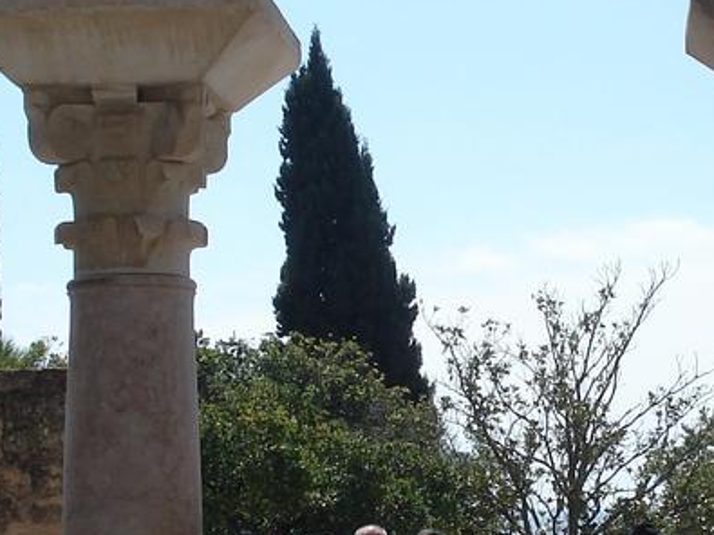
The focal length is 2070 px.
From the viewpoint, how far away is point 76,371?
4886mm

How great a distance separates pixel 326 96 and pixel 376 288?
3.95 metres

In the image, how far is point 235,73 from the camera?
197 inches

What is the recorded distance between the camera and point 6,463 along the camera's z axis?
9.31m

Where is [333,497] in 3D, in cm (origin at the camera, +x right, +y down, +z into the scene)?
(-29, 286, 2571)

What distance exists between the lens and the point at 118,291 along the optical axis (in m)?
4.86

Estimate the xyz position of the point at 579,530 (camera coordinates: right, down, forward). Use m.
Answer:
(2.16, 2.56, 19.93)

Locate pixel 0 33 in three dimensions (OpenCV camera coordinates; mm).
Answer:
(-808, -532, 4863)

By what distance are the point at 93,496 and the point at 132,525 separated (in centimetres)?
11

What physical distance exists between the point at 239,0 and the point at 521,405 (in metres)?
16.3

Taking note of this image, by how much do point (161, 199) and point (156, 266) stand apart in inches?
6.2

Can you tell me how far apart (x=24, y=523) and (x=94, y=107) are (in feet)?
15.3

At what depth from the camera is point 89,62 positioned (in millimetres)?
4892

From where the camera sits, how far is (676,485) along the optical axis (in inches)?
790

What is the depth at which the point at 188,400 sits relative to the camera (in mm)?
4869

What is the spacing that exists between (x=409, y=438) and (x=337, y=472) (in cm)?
208

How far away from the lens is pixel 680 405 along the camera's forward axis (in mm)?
20043

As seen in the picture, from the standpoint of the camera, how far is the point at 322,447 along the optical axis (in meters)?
26.1
